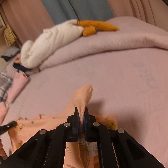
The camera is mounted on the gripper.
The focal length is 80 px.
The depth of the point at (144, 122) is 120 millimeters.
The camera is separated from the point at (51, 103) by 263 millimeters.
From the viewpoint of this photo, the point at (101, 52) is 363 millimeters away.
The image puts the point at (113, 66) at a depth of 274 millimeters.
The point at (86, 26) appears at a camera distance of 477 millimeters.
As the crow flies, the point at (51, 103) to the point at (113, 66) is 260 millimeters.
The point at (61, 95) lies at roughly 273 millimeters from the camera.
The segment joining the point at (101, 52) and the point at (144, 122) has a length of 341 millimeters.
